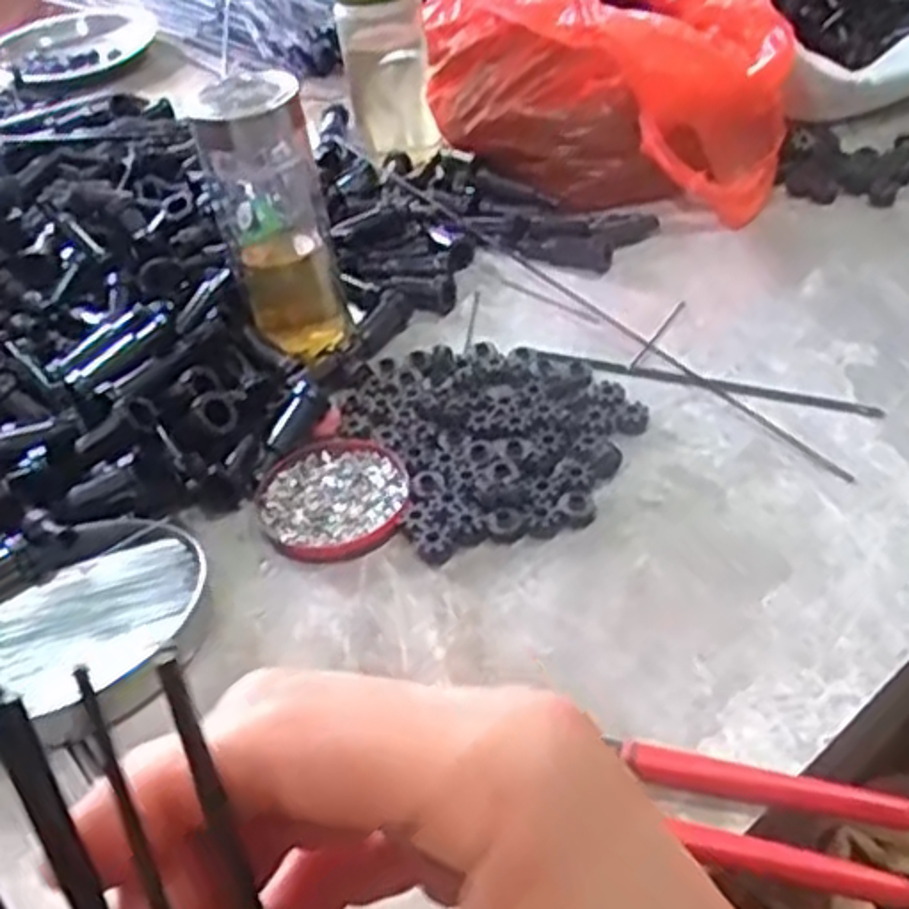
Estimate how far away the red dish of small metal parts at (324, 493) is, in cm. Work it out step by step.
Edge pixels: (255, 502), (410, 502)
True size ≈ 8.5 cm
Size in pixels = 410 − 255 = 155 px
Focal length ≈ 1060 px
Distance = focal length × true size ÷ size in pixels = 1060 × 8.5 ÷ 155 = 58.1 cm
